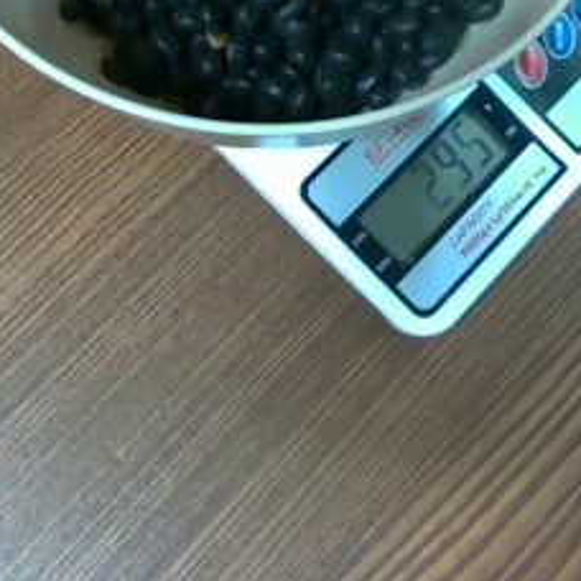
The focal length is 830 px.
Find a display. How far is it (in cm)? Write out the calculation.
Pixel: (439, 179)
Edges: (380, 243), (491, 127)
Apparent span = √((491 - 380)² + (243 - 127)²) = 161 px
Physical span ≈ 5.1 cm
Depth = focal length · physical span / apparent span = 830 · 5.1 / 161 = 26.3 cm
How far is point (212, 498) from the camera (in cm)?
24.9
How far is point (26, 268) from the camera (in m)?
0.26
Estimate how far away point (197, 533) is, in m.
0.25
